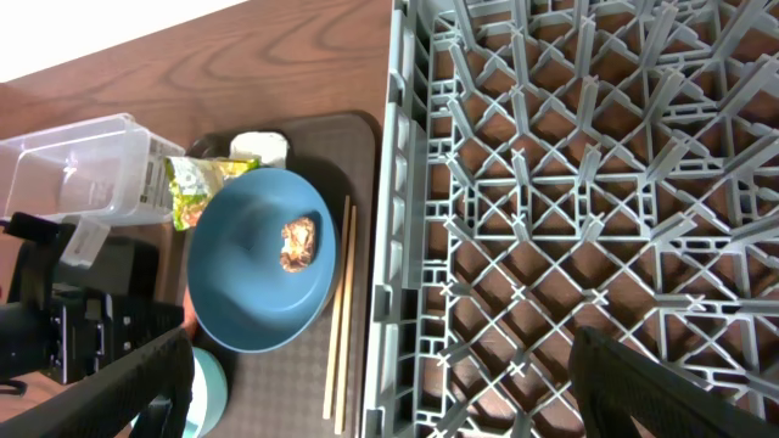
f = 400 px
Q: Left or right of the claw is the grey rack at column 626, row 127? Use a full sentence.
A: To bring the tool in line with the grey rack, nudge it right.
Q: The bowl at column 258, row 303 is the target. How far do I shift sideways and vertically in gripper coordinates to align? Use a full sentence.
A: Aligning the claw with the bowl at column 258, row 303 in gripper coordinates takes 155 millimeters to the left and 220 millimeters down.
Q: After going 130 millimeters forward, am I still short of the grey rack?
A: yes
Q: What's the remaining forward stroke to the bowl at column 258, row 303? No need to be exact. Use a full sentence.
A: Along the gripper's pointing direction, the bowl at column 258, row 303 lies ahead of the fingertips by 315 millimeters.
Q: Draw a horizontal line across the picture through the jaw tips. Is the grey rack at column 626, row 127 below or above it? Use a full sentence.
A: In the picture, the grey rack at column 626, row 127 is above the jaw tips.
